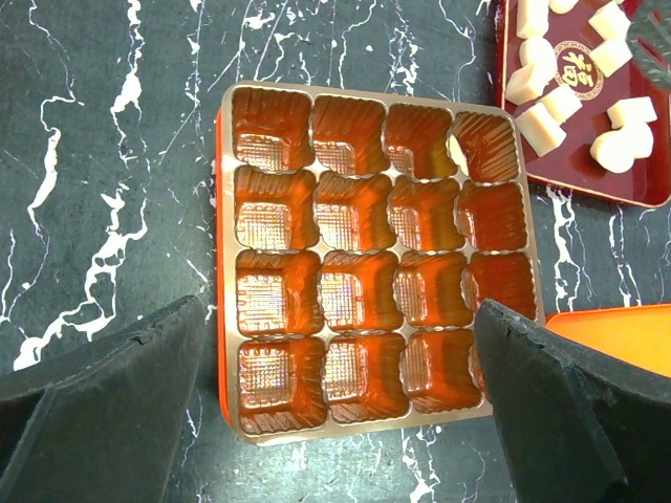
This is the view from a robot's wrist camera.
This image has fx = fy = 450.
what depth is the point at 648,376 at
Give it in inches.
3.3 inches
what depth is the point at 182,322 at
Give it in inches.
5.2 inches
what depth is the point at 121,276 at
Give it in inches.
10.3 inches
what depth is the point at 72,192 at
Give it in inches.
10.3 inches
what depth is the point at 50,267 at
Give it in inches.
10.0 inches
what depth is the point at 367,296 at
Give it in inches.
11.0 inches
